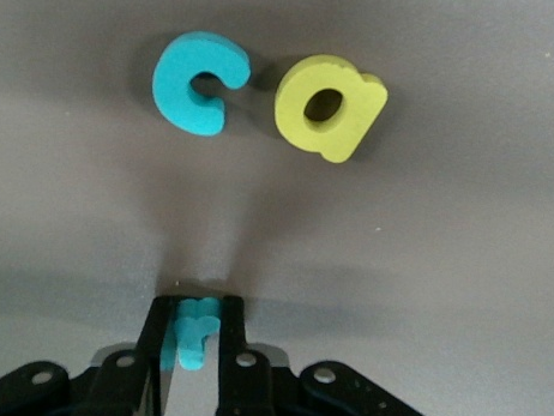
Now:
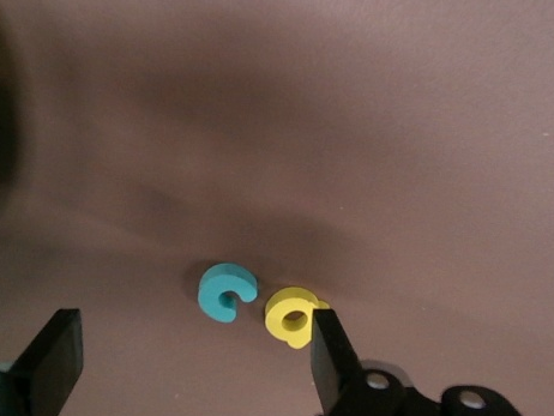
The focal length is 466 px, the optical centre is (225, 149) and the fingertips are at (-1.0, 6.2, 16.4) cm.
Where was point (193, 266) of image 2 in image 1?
[142, 48]
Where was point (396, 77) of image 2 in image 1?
out of view
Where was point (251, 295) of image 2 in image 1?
[241, 74]
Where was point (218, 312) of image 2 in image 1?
[194, 117]
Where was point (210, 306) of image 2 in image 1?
[177, 107]
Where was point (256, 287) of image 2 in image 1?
[247, 60]
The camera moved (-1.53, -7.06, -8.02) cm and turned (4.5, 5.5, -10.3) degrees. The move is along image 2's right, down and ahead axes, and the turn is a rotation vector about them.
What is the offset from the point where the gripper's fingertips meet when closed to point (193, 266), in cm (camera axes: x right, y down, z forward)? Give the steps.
Match in image 1: (142, 48)
Lens distortion: small
With the camera's turn undone = (142, 48) rotated by (-4.5, -5.5, 10.3) degrees = (113, 67)
Disparity in y = 67 - 266 = -199 px
Pixels from centre = 67 - 149 = -82 px
Depth = (focal length · move down - pixels from centre · move ahead) / disparity = (466 · (-7.06) - (-82) · (-8.02)) / (-199) = (-3289.96 - 657.64) / (-199) = -3947.6 / (-199) = 19.8 cm
Right of the camera = (x - centre x) · depth / focal length = (193 - 225) · 19.8 / 466 = -1.4 cm
Down from the camera = (y - centre y) · depth / focal length = (266 - 149) · 19.8 / 466 = 5.0 cm
Offset = (right, down, depth) - fingertips = (-1.4, 5.0, 19.8) - (-1.0, 6.2, 16.4) = (-0.4, -1.2, 3.4) cm
Between the fingers? no
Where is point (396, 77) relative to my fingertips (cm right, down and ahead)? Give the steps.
Match in image 1: out of view, so can't triangulate
Depth ≈ 16.7 cm
Right of the camera = (x - centre x) · depth / focal length = (396 - 225) · 16.7 / 466 = 6.1 cm
Down from the camera = (y - centre y) · depth / focal length = (77 - 149) · 16.7 / 466 = -2.6 cm
Offset = (right, down, depth) - fingertips = (6.1, -2.6, 16.7) - (-1.0, 6.2, 16.4) = (7.1, -8.8, 0.3) cm
Between the fingers? no
